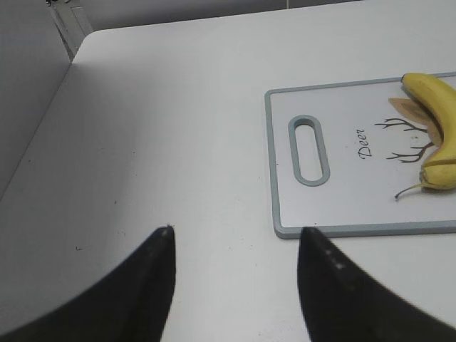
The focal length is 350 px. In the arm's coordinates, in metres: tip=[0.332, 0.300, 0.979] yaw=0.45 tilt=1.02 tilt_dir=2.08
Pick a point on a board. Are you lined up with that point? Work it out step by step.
Board: at (343, 214)
Spot straight below the gripper: below the image
Error right in the image: about 0.093 m
Error up in the image: about 0.126 m
Image right, in the arm's axes = (cos(yaw), sin(yaw)) = (cos(0.45), sin(0.45)) = (0.900, 0.435)
Image up, in the arm's axes = (-sin(yaw), cos(yaw)) = (-0.435, 0.900)
Move = error right * image right + error up * image up = 0.093 * (0.900, 0.435) + 0.126 * (-0.435, 0.900) = (0.029, 0.154) m
New position = tip + move = (0.332, 0.300) + (0.029, 0.154) = (0.361, 0.454) m
Distance to move = sqrt(0.029^2 + 0.154^2) = 0.157 m
Lined up (within 0.02 m)? 0.157 >= 0.02, so no
